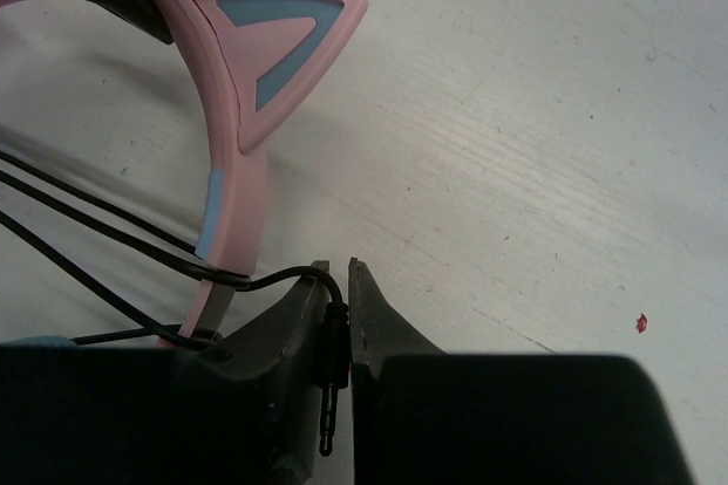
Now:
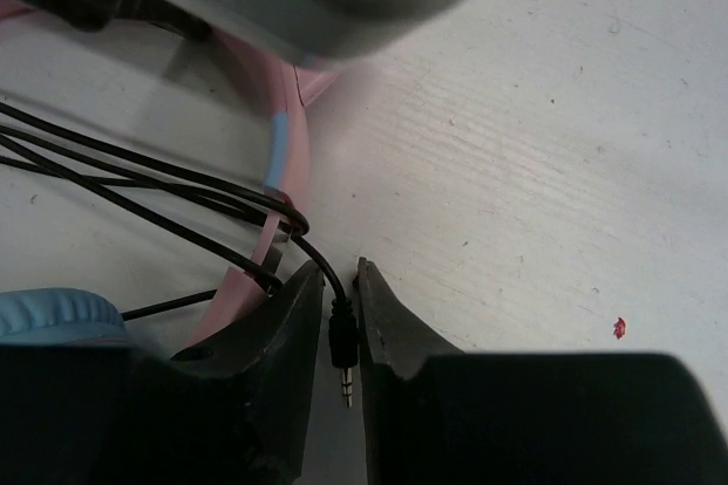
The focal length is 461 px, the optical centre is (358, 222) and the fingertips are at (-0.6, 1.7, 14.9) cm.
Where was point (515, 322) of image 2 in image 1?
[547, 311]
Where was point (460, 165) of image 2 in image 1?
[505, 168]
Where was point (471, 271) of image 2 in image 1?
[511, 262]
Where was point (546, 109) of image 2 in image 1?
[585, 124]
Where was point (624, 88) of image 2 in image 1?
[657, 110]
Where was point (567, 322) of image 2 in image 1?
[595, 315]
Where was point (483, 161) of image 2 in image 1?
[526, 166]
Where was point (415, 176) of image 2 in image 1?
[465, 175]
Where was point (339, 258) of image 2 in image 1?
[391, 245]
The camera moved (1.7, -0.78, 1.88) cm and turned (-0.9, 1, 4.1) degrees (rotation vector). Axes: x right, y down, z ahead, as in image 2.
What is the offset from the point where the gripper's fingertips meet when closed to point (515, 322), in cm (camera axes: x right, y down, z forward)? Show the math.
Match in image 1: (547, 311)
Lens distortion: small
Without the rotation = (547, 311) rotated by (0.9, -1, -4.1) degrees = (543, 290)
Parallax in y = 290 − 322 = -32 px
Pixels from centre = 290 − 222 = 68 px
Depth = (focal length × move down − pixels from centre × move ahead) / parallax = (461 × (-0.78) − 68 × 1.88) / (-32) = (-359.58 − 127.84) / (-32) = -487.42 / (-32) = 15.2 cm
Right of the camera = (x − centre x) × depth / focal length = (515 − 358) × 15.2 / 461 = 5.2 cm
Down from the camera = (y − centre y) × depth / focal length = (322 − 222) × 15.2 / 461 = 3.3 cm
From the fingertips = (right, down, depth) − fingertips = (5.2, 3.3, 15.2) − (-0.6, 1.7, 14.9) = (5.8, 1.6, 0.3) cm
Between the fingers? no
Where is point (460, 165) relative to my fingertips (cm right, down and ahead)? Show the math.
Match in image 1: (505, 168)
Lens distortion: small
Without the rotation = (505, 168) rotated by (0.9, -1, -4.1) degrees = (492, 151)
Parallax in x = 492 − 460 = 32 px
Pixels from centre = 492 − 358 = 134 px
Depth = (focal length × move right − pixels from centre × move ahead) / parallax = (461 × 1.7 − 134 × 1.88) / 32 = (783.7 − 251.92) / 32 = 531.78 / 32 = 16.6 cm
Right of the camera = (x − centre x) × depth / focal length = (460 − 358) × 16.6 / 461 = 3.7 cm
Down from the camera = (y − centre y) × depth / focal length = (165 − 222) × 16.6 / 461 = -2.1 cm
From the fingertips = (right, down, depth) − fingertips = (3.7, -2.1, 16.6) − (-0.6, 1.7, 14.9) = (4.3, -3.8, 1.7) cm
Between the fingers? no
